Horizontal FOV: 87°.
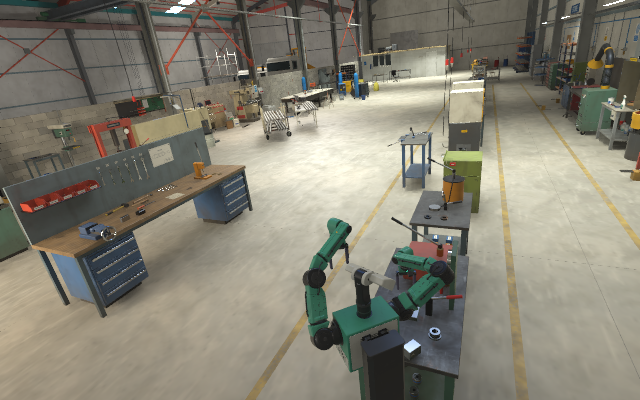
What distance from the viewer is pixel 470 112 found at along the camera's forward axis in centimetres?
733.6

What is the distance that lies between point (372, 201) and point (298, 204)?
1358mm

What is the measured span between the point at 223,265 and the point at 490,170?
17.825 feet

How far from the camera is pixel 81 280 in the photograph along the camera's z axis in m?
3.876

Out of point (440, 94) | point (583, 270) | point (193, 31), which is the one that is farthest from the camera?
point (193, 31)

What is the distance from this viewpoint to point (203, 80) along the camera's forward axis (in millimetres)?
33894

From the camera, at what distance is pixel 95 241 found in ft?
12.213

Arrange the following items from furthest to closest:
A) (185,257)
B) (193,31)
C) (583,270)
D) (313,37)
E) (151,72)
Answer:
(313,37)
(193,31)
(151,72)
(185,257)
(583,270)

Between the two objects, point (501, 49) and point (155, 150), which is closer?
point (155, 150)

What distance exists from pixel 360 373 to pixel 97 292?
3.243 metres

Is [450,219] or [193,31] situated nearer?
[450,219]

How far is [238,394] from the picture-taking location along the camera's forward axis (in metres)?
2.749

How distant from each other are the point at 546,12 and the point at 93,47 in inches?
1206.77

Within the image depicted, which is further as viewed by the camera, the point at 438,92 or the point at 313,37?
the point at 313,37

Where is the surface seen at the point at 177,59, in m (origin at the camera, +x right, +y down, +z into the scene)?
(-13.028, -12.845, 31.006)

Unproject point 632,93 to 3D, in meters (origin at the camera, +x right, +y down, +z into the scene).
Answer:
(6.859, -2.338, 7.444)

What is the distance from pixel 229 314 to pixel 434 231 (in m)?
2.956

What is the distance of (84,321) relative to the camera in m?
3.828

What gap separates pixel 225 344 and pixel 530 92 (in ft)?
56.652

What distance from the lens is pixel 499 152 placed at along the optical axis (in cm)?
782.5

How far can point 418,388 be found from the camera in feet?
7.822

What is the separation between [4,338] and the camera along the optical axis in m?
3.710

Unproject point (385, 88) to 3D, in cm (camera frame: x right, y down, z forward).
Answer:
(474.2, -807.3, 2455.5)
